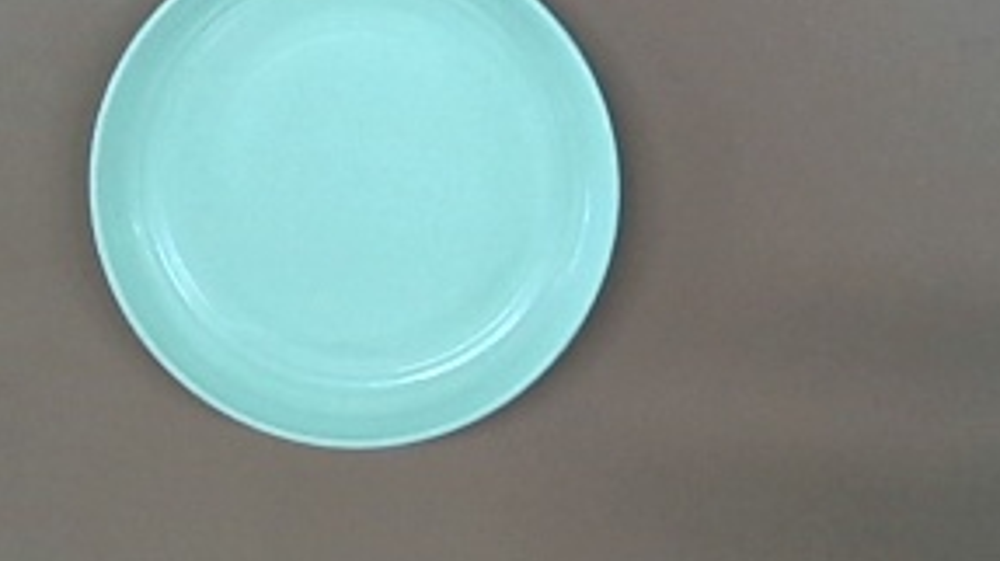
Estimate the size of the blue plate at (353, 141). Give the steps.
True size ≈ 19.7 cm
Edges: (169, 0), (539, 370)
Size in the image = √((539 − 169)² + (370 − 0)²) = 523 px
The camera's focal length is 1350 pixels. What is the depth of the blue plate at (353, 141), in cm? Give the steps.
Depth = focal length × true size ÷ size in the image = 1350 × 19.7 ÷ 523 = 50.9 cm
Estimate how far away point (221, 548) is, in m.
0.554
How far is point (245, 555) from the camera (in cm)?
55.4
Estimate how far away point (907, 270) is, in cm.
52.7
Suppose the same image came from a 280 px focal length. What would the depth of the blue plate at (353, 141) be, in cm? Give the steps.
Depth = focal length × true size ÷ size in the image = 280 × 19.7 ÷ 523 = 10.5 cm
